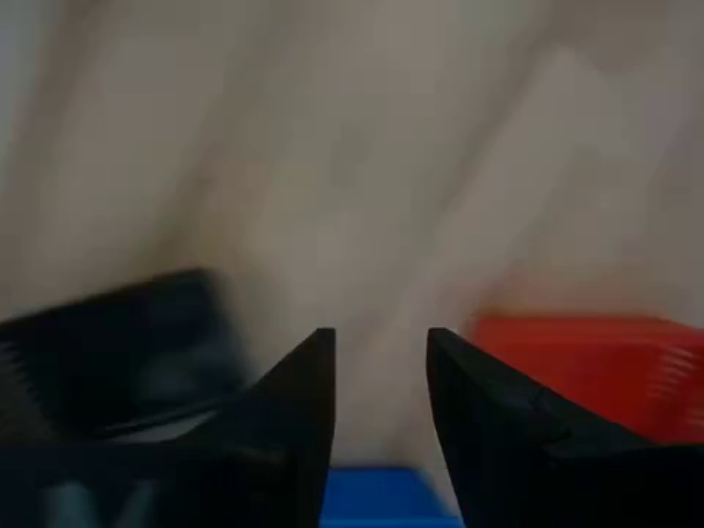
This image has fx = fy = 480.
So how far away from us is the point at (x=138, y=275) in this picture?
25.9 centimeters.
For the point at (x=525, y=443) and the point at (x=132, y=135), which is farther from the camera?
The point at (x=132, y=135).
The point at (x=605, y=301) vs the point at (x=515, y=430), which is nearer the lens?
The point at (x=515, y=430).
